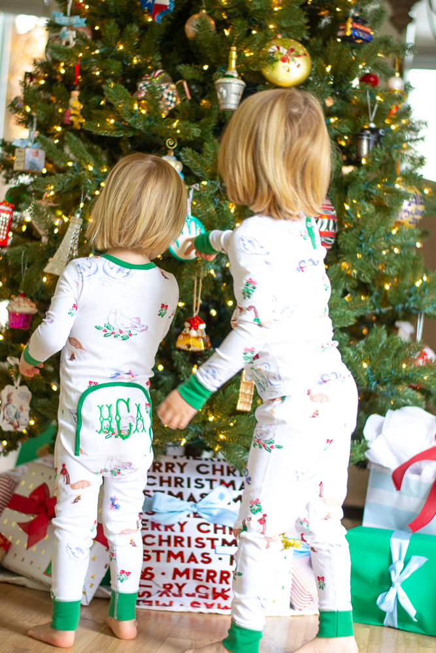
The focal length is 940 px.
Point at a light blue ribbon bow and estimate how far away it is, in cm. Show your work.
Position in the image: (398, 578)
Edge pixels: (393, 627), (406, 531)
Span in pixels = √((406 - 393)² + (627 - 531)²) = 97 px
True span ≈ 17.2 cm
Distance = focal length · true span / span in pixels = 940 · 17.2 / 97 = 166.7 cm
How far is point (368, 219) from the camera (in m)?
1.81
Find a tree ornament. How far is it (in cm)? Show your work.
Position in the image: (194, 328)
Edge pixels: (192, 350), (200, 278)
Span in pixels = √((200 - 192)² + (350 - 278)²) = 72 px
True span ≈ 12.9 cm
Distance = focal length · true span / span in pixels = 940 · 12.9 / 72 = 168.4 cm
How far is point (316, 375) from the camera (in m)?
1.44
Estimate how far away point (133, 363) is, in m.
1.55
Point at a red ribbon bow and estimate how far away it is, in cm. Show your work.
Position in the image: (36, 508)
Edge pixels: (32, 546), (38, 485)
Span in pixels = √((38 - 32)² + (546 - 485)²) = 61 px
True span ≈ 11.8 cm
Distance = focal length · true span / span in pixels = 940 · 11.8 / 61 = 181.8 cm
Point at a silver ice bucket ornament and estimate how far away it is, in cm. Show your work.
Position in the image: (230, 85)
Edge pixels: (227, 110), (233, 46)
Span in pixels = √((233 - 227)² + (110 - 46)²) = 64 px
True span ≈ 11.8 cm
Distance = focal length · true span / span in pixels = 940 · 11.8 / 64 = 173.3 cm
